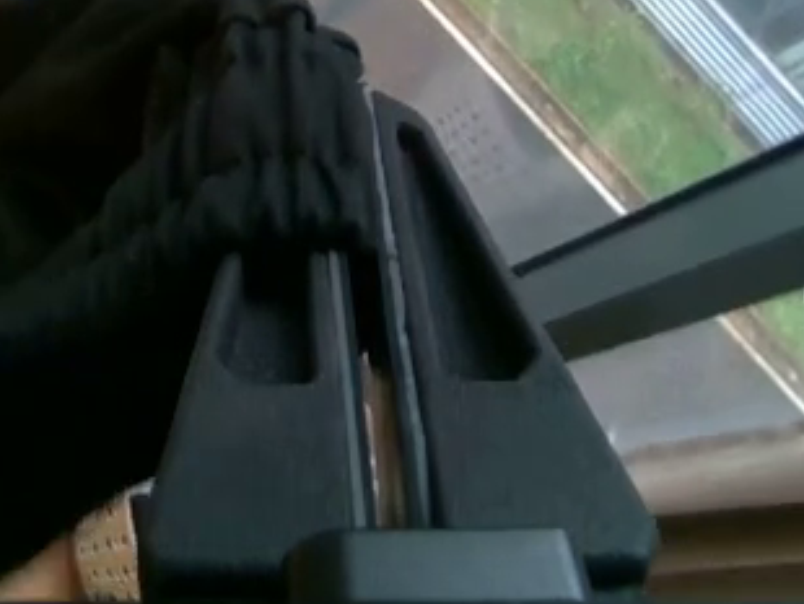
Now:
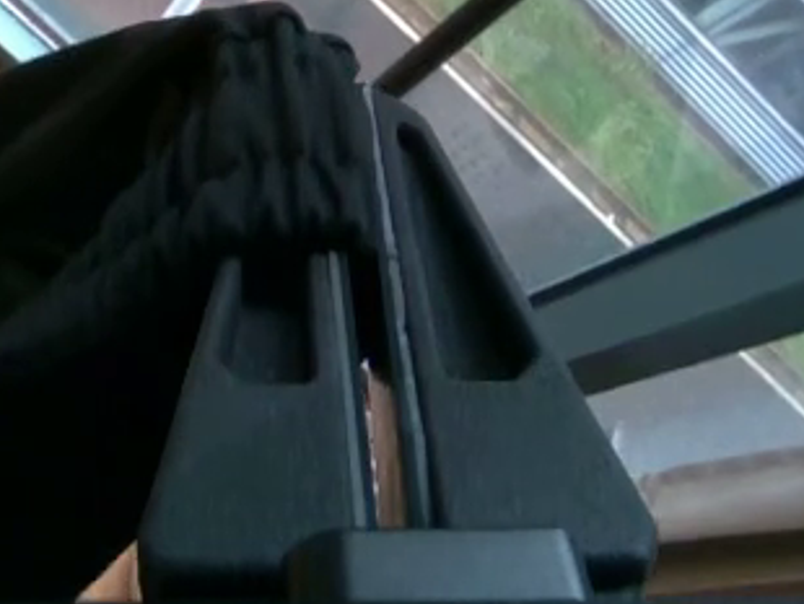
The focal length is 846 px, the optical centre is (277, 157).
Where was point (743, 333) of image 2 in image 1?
[723, 295]
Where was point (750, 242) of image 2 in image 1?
[739, 205]
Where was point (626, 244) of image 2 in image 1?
[617, 214]
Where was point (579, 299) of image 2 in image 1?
[566, 271]
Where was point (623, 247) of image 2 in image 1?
[615, 217]
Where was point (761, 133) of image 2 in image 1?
[755, 87]
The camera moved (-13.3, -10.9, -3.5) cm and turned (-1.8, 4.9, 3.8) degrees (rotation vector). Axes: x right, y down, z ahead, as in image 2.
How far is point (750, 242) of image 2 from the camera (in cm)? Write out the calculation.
In image 1: (739, 205)
Lens distortion: small
With the camera's turn undone = (739, 205) rotated by (1.8, -4.9, -3.8) degrees = (650, 150)
Parallax in x = 650 - 750 = -100 px
Pixels from centre = 650 - 277 = 373 px
Depth = (focal length × move right - pixels from centre × move ahead) / parallax = (846 × (-13.3) - 373 × (-3.5)) / (-100) = (-11251.8 - (-1305.5)) / (-100) = -9946.3 / (-100) = 99.5 cm
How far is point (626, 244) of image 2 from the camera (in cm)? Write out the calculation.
In image 1: (617, 214)
Lens distortion: small
With the camera's turn undone = (617, 214) rotated by (1.8, -4.9, -3.8) degrees = (537, 166)
Parallax in x = 537 - 626 = -89 px
Pixels from centre = 537 - 277 = 260 px
Depth = (focal length × move right - pixels from centre × move ahead) / parallax = (846 × (-13.3) - 260 × (-3.5)) / (-89) = (-11251.8 - (-910)) / (-89) = -10341.8 / (-89) = 116.2 cm
